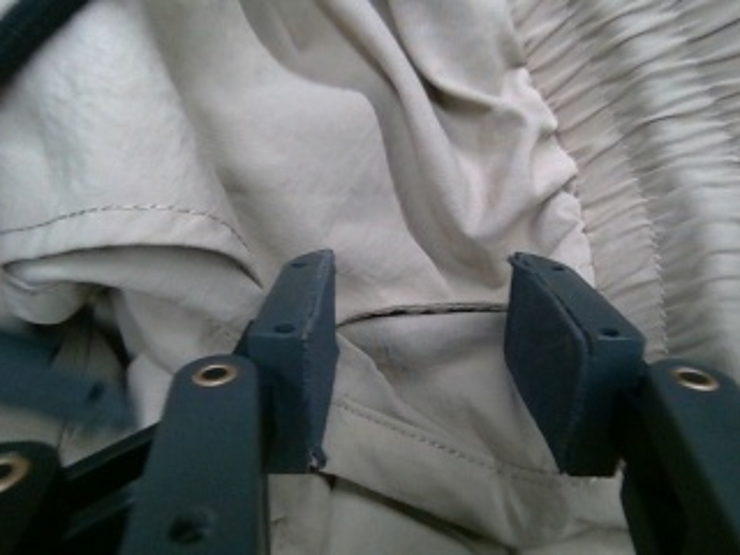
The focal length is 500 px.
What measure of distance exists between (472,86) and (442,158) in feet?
0.123

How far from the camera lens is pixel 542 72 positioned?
0.172m

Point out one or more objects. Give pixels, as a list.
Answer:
- gathered elastic waistband (724, 174)

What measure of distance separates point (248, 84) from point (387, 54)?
42 millimetres

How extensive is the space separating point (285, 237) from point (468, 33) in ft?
0.310

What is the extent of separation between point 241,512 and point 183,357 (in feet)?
0.187

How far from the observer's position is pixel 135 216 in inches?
3.42

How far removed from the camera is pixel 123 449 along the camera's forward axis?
0.064 meters

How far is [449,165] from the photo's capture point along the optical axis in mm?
140

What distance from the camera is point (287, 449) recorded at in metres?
0.075

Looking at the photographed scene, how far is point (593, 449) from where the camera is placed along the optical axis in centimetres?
7.3

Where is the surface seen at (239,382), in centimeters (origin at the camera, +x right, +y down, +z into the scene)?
(-1.7, 1.4, 6.7)

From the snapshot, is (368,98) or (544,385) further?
(368,98)

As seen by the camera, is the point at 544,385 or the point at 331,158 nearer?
the point at 544,385

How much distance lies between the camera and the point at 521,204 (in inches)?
5.56

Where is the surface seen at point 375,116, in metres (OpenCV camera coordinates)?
(0.002, -0.048, 0.149)

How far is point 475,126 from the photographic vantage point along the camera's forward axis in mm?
159

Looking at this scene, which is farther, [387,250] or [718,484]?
[387,250]
